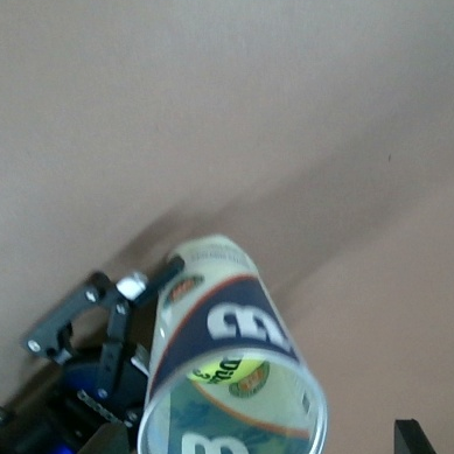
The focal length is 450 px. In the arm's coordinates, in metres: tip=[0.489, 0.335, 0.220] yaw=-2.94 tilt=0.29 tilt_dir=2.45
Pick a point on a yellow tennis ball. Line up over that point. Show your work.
Yellow tennis ball: at (229, 376)
Where the gripper would land: (225, 249)
Error right in the image ≈ -0.008 m
Error up in the image ≈ -0.019 m
Image right, in the arm's axes = (cos(yaw), sin(yaw)) = (cos(-2.94), sin(-2.94)) = (-0.980, -0.200)
Image up, in the arm's axes = (-sin(yaw), cos(yaw)) = (0.200, -0.980)
Move = error right × image right + error up × image up = -0.008 × (-0.980, -0.200) + (-0.019) × (0.200, -0.980) = (0.004, 0.020) m
New position = tip + move = (0.489, 0.335) + (0.004, 0.020) = (0.493, 0.355) m
Length of the move = √(0.004² + 0.020²) = 0.02040 m
Lined up before moving (within 0.02 m)? 0.02040 ≥ 0.02, so no
